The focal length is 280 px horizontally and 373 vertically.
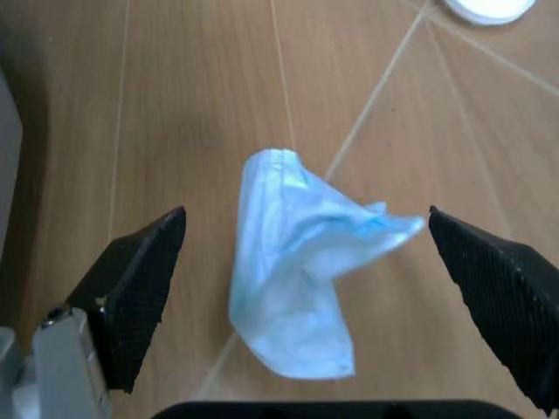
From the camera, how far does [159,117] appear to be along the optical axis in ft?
0.813

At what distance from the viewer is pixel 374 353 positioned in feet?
0.626

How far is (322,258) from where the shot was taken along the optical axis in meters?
0.194

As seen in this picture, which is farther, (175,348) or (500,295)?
(175,348)

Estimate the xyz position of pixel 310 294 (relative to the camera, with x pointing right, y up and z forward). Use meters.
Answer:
(0.022, -0.041, 0.189)

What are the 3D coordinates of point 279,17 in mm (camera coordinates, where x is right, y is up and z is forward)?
(2, 148, 286)

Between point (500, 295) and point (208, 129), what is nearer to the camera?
point (500, 295)

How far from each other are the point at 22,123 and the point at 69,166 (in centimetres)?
6.0

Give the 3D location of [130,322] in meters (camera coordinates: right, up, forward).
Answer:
(-0.042, -0.024, 0.079)

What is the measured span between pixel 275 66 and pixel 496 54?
0.704 ft

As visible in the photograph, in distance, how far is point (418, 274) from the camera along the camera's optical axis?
0.207 m

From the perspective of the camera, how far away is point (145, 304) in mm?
87

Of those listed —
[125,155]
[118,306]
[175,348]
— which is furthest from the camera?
[125,155]

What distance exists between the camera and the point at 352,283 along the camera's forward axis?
205mm

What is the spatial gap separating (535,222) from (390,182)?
0.114 meters

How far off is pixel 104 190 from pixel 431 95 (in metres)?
0.289

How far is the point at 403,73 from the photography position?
264mm

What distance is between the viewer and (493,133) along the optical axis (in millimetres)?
244

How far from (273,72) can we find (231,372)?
0.196m

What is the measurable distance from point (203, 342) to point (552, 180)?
29.3cm

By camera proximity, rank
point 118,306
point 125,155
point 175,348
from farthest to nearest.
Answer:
point 125,155
point 175,348
point 118,306

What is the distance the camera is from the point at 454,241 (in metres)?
0.105

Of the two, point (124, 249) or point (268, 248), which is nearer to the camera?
point (124, 249)
